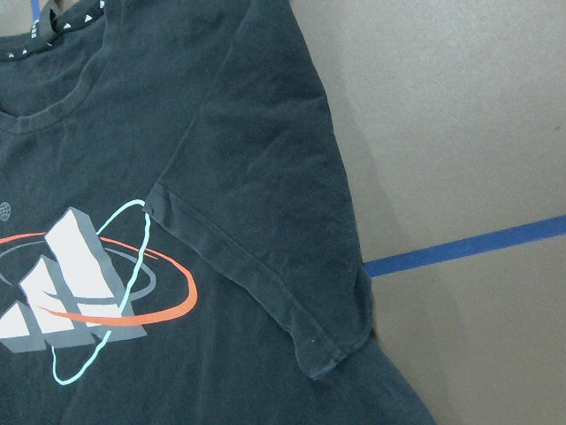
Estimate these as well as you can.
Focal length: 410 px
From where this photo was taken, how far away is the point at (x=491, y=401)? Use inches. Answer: 9 inches
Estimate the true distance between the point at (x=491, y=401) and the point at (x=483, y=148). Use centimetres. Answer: 14 centimetres
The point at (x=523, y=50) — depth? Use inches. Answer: 9 inches
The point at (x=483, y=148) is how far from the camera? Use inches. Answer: 9 inches
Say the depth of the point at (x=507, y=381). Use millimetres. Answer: 224 millimetres
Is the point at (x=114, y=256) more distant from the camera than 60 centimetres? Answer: Nope
